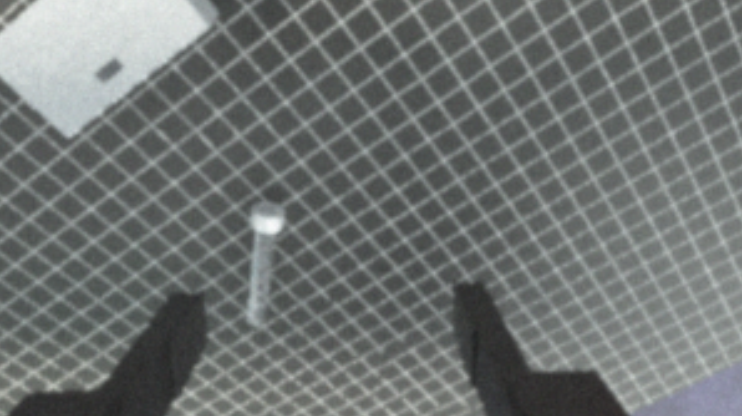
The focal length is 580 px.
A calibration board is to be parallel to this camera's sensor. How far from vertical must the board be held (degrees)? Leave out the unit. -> 57
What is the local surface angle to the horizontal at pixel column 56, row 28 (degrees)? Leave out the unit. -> 0
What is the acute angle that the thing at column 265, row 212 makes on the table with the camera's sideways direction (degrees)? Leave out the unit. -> 79
